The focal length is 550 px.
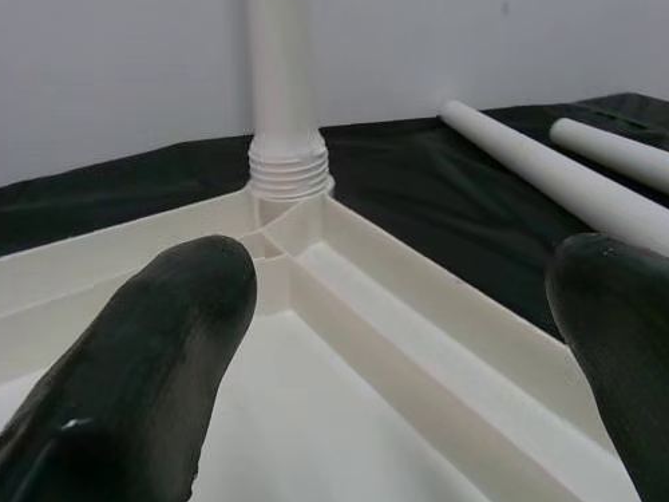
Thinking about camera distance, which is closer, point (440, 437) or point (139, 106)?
point (440, 437)

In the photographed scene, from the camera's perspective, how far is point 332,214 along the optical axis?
33.1 centimetres

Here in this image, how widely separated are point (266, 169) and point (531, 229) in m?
0.181

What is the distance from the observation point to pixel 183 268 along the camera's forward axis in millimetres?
82

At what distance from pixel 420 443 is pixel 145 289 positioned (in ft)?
0.584

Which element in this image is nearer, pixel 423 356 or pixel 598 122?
pixel 423 356

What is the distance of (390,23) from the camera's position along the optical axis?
1.572 ft

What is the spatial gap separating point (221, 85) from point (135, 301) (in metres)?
0.404

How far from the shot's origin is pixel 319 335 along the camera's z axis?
28.0 centimetres

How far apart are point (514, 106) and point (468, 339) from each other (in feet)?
1.297

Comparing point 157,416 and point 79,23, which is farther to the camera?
point 79,23

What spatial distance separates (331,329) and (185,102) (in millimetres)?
261

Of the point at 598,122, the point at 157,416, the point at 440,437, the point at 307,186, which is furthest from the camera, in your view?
the point at 598,122

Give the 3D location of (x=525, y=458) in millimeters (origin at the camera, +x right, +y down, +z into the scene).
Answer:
(65, 71, 184)

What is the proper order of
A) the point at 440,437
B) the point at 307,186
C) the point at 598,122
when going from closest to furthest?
1. the point at 440,437
2. the point at 307,186
3. the point at 598,122

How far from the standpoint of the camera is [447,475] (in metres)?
0.210

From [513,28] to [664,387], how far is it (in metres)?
0.543

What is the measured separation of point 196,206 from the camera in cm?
32.8

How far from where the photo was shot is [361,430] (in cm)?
23.3

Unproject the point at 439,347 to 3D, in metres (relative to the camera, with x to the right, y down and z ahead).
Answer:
(0.051, 0.047, 0.262)

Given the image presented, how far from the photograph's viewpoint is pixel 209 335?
0.256ft

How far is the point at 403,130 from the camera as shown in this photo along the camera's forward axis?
0.533m

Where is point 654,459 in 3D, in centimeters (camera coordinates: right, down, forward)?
(4.2, 2.8, 7.0)
